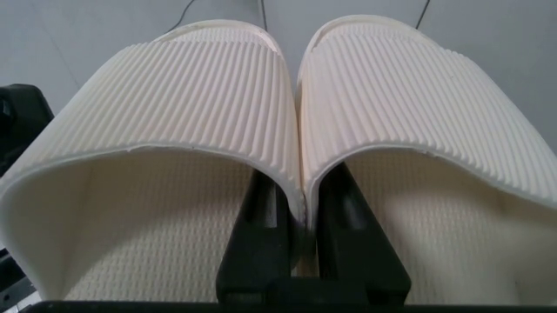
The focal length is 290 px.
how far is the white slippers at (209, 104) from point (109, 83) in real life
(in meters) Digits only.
0.049

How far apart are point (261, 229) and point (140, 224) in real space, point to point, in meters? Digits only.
0.073

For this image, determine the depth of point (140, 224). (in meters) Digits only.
0.124

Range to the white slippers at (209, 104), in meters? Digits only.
0.103

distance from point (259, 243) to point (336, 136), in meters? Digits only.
0.042

